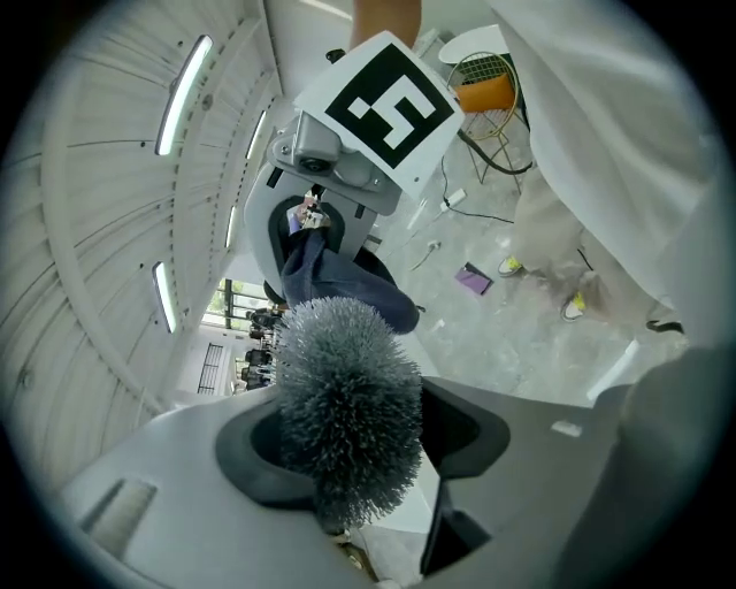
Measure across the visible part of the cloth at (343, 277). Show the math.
Real span: about 10.7 cm
Endpoints: (285, 263), (402, 292)
Span in the image = sqrt((402 - 285)^2 + (292 - 263)^2) = 121 px
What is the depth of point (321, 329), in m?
0.077
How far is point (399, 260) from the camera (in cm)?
183.8
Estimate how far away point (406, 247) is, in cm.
176.5
